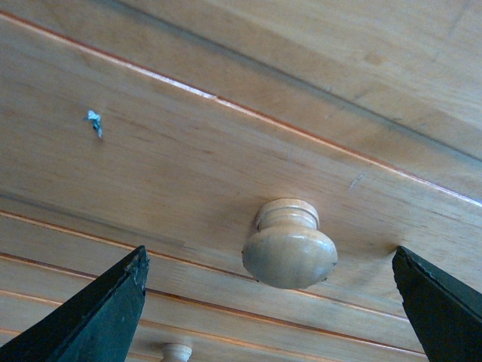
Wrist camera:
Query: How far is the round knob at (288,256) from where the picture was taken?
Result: 7.8cm
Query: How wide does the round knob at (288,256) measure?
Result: 2.2cm
